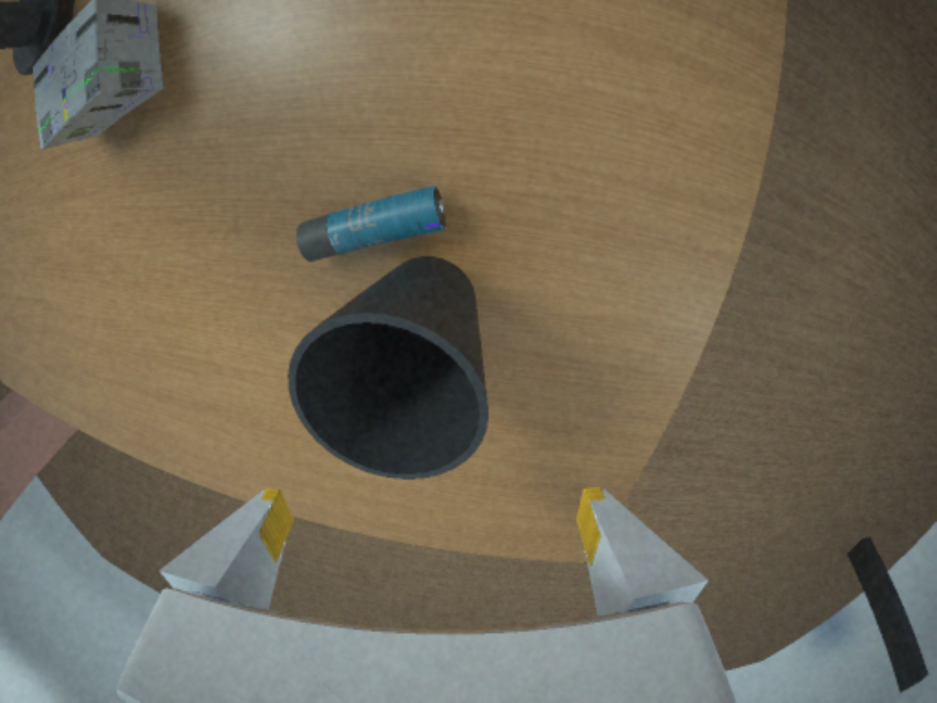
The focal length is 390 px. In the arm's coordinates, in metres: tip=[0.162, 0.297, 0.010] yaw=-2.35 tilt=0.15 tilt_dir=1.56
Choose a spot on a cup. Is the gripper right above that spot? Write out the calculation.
Cup: at (398, 374)
Going straight down, the gripper lands at: (435, 475)
Error right in the picture ≈ -0.027 m
Error up in the picture ≈ 0.009 m
Picture right, in the arm's axes = (cos(yaw), sin(yaw)) = (cos(-2.35), sin(-2.35)) = (-0.703, -0.711)
Picture up, in the arm's axes = (-sin(yaw), cos(yaw)) = (0.711, -0.703)
Move = error right × picture right + error up × picture up = -0.027 × (-0.703, -0.711) + 0.009 × (0.711, -0.703) = (0.025, 0.013) m
New position = tip + move = (0.162, 0.297) + (0.025, 0.013) = (0.187, 0.310) m
Length of the move = √(0.025² + 0.013²) = 0.028 m
Lined up (within 0.02 m)? 0.028 ≥ 0.02, so no
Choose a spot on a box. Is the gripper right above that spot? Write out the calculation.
Box: at (121, 90)
Going straight down, the gripper lands at: (435, 475)
Error right in the picture ≈ -0.171 m
Error up in the picture ≈ 0.175 m
Picture right, in the arm's axes = (cos(yaw), sin(yaw)) = (cos(-2.35), sin(-2.35)) = (-0.703, -0.711)
Picture up, in the arm's axes = (-sin(yaw), cos(yaw)) = (0.711, -0.703)
Move = error right × picture right + error up × picture up = -0.171 × (-0.703, -0.711) + 0.175 × (0.711, -0.703) = (0.245, -0.001) m
New position = tip + move = (0.162, 0.297) + (0.245, -0.001) = (0.407, 0.296) m
Length of the move = √(0.245² + (-0.001)²) = 0.245 m
Lined up (within 0.02 m)? 0.245 ≥ 0.02, so no
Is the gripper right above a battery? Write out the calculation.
Battery: at (372, 224)
Going straight down, the gripper lands at: (435, 475)
Error right in the picture ≈ -0.035 m
Error up in the picture ≈ 0.078 m
Picture right, in the arm's axes = (cos(yaw), sin(yaw)) = (cos(-2.35), sin(-2.35)) = (-0.703, -0.711)
Picture up, in the arm's axes = (-sin(yaw), cos(yaw)) = (0.711, -0.703)
Move = error right × picture right + error up × picture up = -0.035 × (-0.703, -0.711) + 0.078 × (0.711, -0.703) = (0.080, -0.030) m
New position = tip + move = (0.162, 0.297) + (0.080, -0.030) = (0.242, 0.267) m
Length of the move = √(0.080² + (-0.030)²) = 0.085 m
Lined up (within 0.02 m)? 0.085 ≥ 0.02, so no
